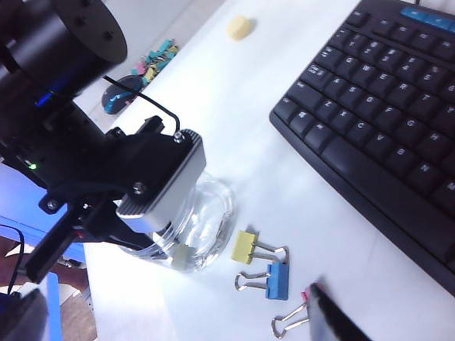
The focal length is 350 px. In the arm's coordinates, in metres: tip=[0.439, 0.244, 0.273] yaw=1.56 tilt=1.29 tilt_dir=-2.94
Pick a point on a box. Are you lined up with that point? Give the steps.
Box: pixel (218, 202)
Spot straight below the gripper: below the picture
Gap right in the picture ~ -0.110 m
Gap up in the picture ~ 0.152 m
Picture right, in the arm's axes = (cos(yaw), sin(yaw)) = (cos(1.56), sin(1.56)) = (0.011, 1.000)
Picture up, in the arm's axes = (-sin(yaw), cos(yaw)) = (-1.000, 0.011)
Move = gap right * picture right + gap up * picture up = -0.110 * (0.011, 1.000) + 0.152 * (-1.000, 0.011) = (-0.153, -0.108) m
New position = tip + move = (0.439, 0.244) + (-0.153, -0.108) = (0.286, 0.136) m
Length of the move = sqrt((-0.153)**2 + (-0.108)**2) = 0.187 m
Lined up (within 0.02 m)? 0.187 >= 0.02, so no
